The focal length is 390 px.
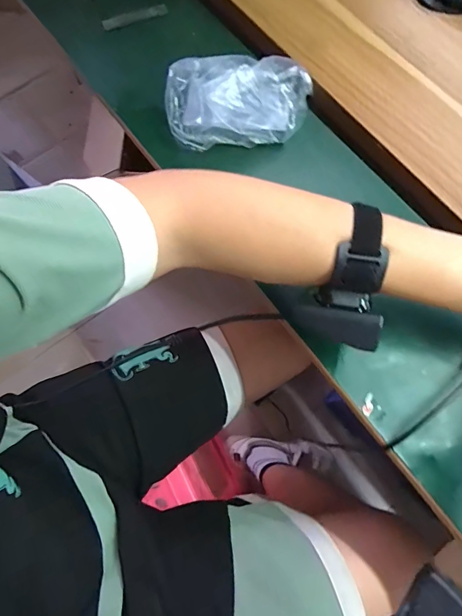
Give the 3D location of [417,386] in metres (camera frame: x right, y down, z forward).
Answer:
(0.167, 0.070, 0.350)

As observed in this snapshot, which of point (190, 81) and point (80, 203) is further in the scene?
point (190, 81)

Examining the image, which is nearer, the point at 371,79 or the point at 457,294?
the point at 457,294

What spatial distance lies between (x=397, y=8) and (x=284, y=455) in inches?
32.09

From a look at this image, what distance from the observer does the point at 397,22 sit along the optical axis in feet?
1.415

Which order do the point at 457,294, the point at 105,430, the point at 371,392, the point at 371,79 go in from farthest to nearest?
the point at 105,430, the point at 371,79, the point at 371,392, the point at 457,294

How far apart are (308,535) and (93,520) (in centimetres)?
26.1

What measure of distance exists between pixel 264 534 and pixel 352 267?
0.377 m

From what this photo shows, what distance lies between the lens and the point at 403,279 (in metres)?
0.271

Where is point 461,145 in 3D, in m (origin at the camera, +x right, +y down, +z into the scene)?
(0.225, -0.158, 0.379)

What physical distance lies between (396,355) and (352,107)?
0.261 meters

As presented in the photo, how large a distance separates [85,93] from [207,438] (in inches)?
50.21

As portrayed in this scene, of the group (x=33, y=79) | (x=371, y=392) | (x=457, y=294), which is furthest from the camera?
(x=33, y=79)

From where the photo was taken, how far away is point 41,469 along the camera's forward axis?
43.1 centimetres

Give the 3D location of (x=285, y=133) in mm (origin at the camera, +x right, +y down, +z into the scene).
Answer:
(57, -180, 401)

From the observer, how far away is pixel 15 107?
132.3cm

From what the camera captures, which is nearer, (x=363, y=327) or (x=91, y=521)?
(x=363, y=327)

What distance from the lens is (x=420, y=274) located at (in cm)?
26.8

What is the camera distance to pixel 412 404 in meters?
0.343

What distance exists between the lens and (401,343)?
0.365 m

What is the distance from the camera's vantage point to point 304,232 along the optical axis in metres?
0.269

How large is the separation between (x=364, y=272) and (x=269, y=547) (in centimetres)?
37.5

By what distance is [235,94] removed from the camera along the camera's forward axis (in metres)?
0.370
